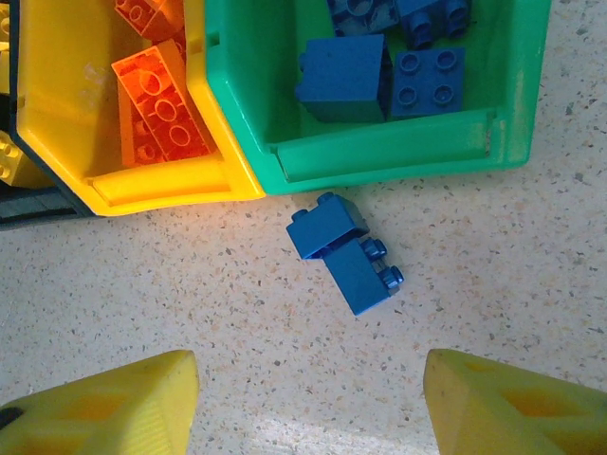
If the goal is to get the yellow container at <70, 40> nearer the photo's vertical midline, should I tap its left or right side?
Left
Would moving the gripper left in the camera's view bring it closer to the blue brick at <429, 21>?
No
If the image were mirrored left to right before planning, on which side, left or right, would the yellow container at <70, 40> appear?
Right
